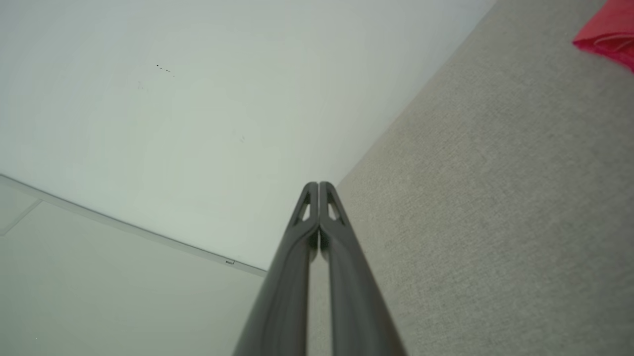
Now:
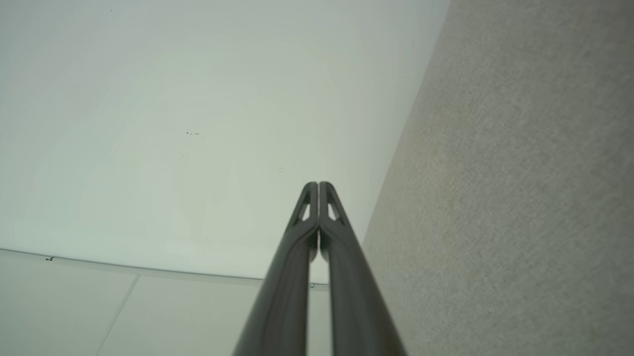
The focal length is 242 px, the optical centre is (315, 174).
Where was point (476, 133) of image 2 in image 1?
[444, 167]
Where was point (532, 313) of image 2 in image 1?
[445, 319]
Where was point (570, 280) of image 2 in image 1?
[483, 298]
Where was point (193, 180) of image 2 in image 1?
[141, 116]
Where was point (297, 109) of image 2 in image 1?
[282, 87]
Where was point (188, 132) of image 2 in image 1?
[155, 63]
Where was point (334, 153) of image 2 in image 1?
[300, 142]
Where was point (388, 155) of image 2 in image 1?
[348, 162]
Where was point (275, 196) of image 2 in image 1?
[226, 163]
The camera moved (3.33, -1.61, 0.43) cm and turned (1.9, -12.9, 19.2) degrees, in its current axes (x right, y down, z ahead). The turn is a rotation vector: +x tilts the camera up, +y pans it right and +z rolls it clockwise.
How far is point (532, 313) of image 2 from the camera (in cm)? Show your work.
Same point in image 1: (445, 319)
Lens distortion: too large to triangulate
Depth by eye ~ 14.5 cm
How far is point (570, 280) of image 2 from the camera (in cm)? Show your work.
Same point in image 1: (483, 298)
Lens distortion: too large to triangulate
Depth by eye ~ 12.6 cm
